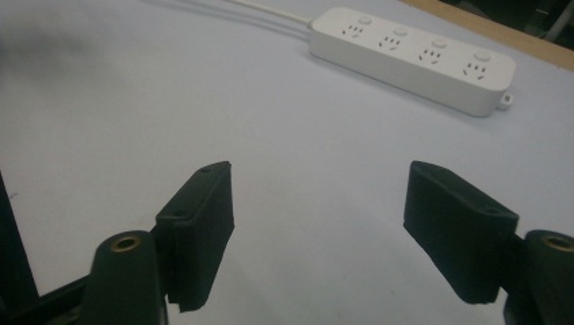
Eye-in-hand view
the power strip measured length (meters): 0.193
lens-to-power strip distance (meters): 0.276
